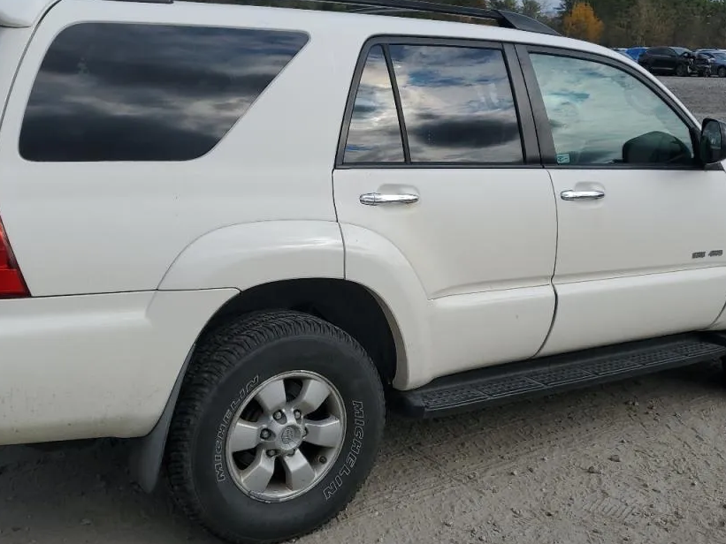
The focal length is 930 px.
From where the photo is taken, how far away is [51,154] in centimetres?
293

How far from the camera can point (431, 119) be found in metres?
3.72

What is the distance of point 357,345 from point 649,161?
70.2 inches

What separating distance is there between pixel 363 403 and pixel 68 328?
1.14 m

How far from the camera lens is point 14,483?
389 cm

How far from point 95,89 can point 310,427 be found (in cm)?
142

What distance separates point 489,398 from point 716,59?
50511 mm

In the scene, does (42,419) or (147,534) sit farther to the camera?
(147,534)

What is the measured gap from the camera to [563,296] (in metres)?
4.04

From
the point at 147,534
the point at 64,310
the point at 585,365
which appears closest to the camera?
the point at 64,310

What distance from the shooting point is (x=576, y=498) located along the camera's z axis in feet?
12.8

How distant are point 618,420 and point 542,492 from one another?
100 cm

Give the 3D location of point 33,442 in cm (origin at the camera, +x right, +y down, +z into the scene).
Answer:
(-108, 56, 307)

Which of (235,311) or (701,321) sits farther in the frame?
(701,321)

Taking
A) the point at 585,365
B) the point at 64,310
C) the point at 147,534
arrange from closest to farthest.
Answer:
the point at 64,310, the point at 147,534, the point at 585,365

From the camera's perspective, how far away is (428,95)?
3753mm

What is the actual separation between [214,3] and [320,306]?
4.07 feet

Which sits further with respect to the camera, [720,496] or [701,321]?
[701,321]

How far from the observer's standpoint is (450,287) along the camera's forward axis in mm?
3707

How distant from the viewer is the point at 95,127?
3.01 metres

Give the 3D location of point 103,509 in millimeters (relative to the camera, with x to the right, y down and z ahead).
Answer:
(-1029, 943, 3716)

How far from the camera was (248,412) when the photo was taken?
3359 mm

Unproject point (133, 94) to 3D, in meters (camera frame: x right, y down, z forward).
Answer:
(-0.76, -0.59, 3.09)
